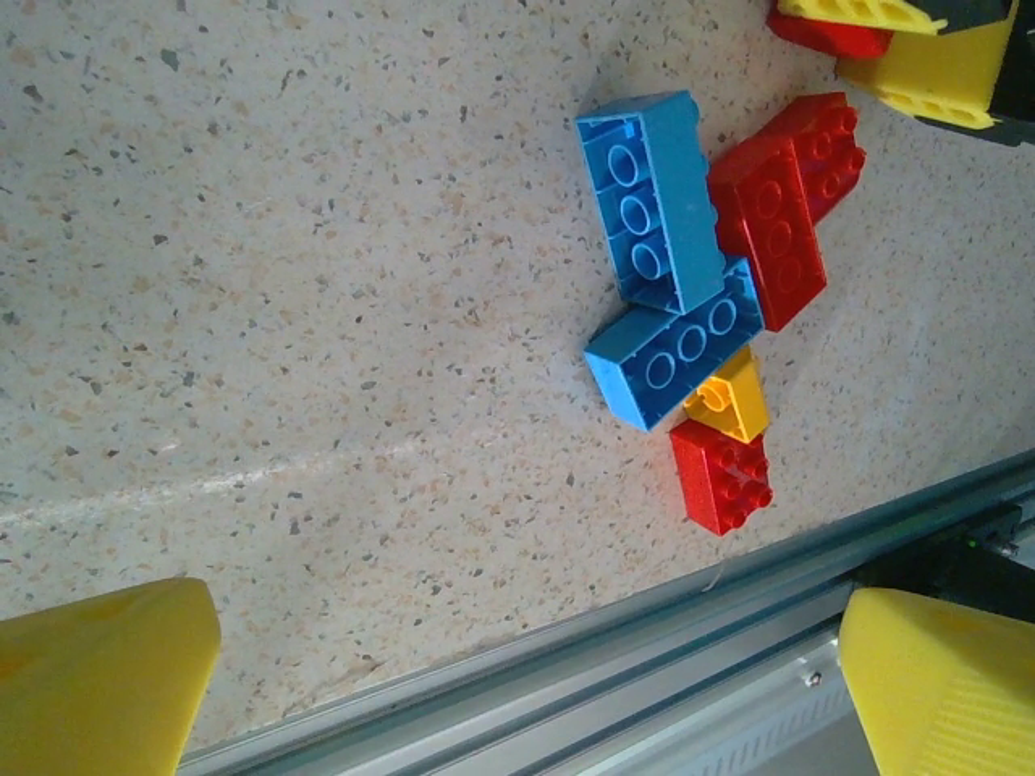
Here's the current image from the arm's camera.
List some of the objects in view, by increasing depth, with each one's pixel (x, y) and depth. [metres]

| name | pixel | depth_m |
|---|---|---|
| blue toy brick | [647, 167] | 0.187 |
| blue toy brick | [647, 362] | 0.210 |
| yellow toy brick | [731, 403] | 0.237 |

